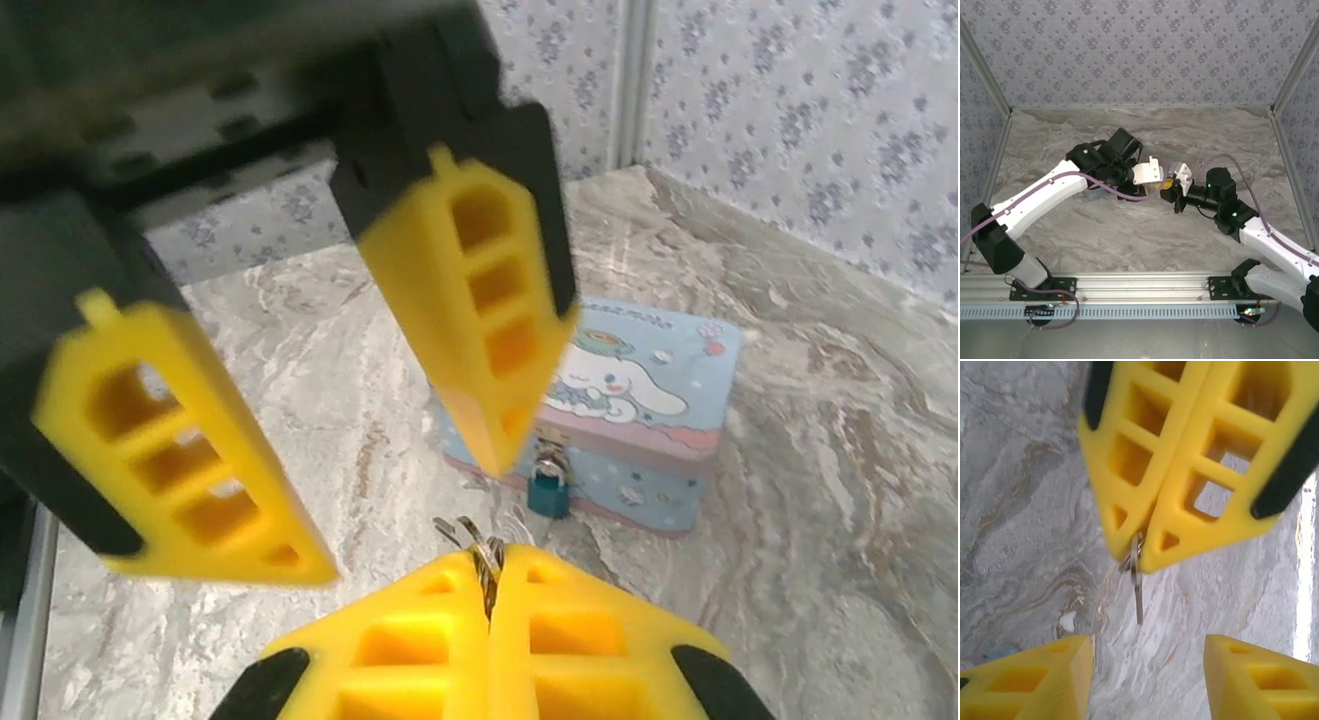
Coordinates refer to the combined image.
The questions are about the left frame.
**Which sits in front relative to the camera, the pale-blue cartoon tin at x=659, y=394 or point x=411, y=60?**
point x=411, y=60

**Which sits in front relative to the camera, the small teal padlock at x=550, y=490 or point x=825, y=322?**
small teal padlock at x=550, y=490

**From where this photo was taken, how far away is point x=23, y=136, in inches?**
2.6

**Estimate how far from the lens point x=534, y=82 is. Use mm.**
750

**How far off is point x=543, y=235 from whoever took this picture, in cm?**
10.2

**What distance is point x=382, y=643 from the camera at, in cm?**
7.2

